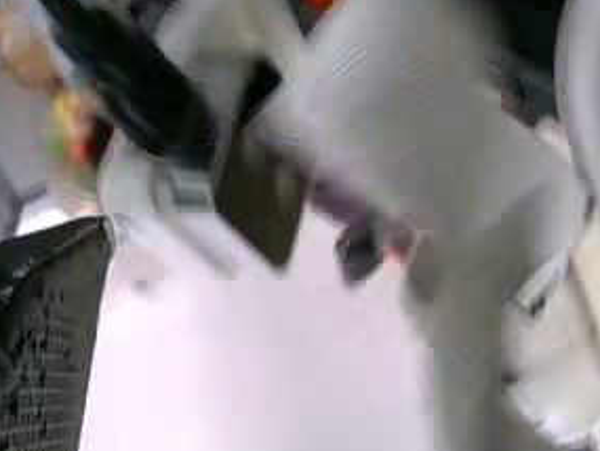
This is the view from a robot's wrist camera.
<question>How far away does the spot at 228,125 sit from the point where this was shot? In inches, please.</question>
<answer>Roughly 6.8 in.</answer>
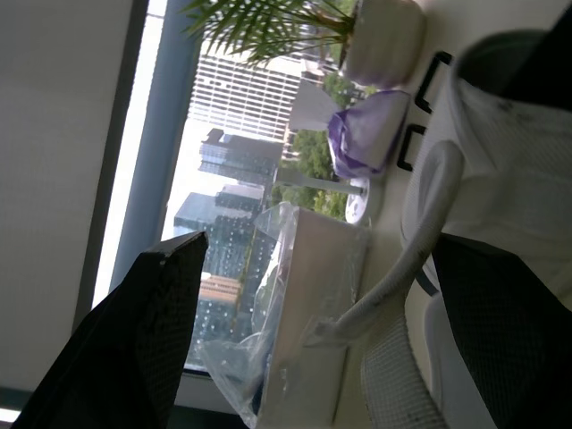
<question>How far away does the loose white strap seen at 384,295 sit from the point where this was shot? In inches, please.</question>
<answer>Roughly 3.5 in.</answer>
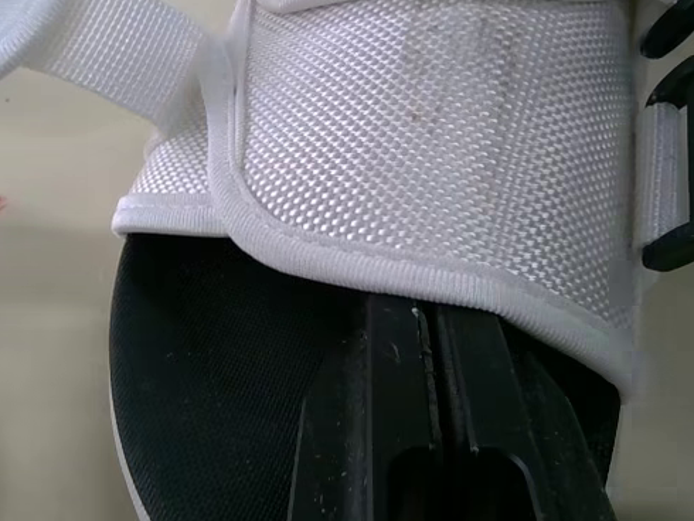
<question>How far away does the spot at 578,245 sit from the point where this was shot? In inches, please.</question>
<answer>Roughly 3.2 in.</answer>
